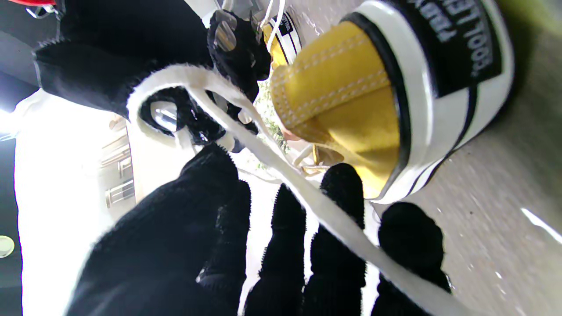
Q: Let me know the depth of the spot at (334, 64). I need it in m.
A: The spot at (334, 64) sits about 0.075 meters away.
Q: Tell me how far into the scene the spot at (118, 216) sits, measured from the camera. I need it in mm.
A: Roughly 679 millimeters from the viewpoint.
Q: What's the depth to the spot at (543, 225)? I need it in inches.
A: Its depth is about 3.2 inches.
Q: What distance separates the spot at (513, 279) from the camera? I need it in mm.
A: Around 114 millimeters.
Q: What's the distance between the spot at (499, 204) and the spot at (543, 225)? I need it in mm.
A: Around 19 millimeters, point to point.
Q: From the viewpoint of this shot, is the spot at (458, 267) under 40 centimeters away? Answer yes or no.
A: Yes.
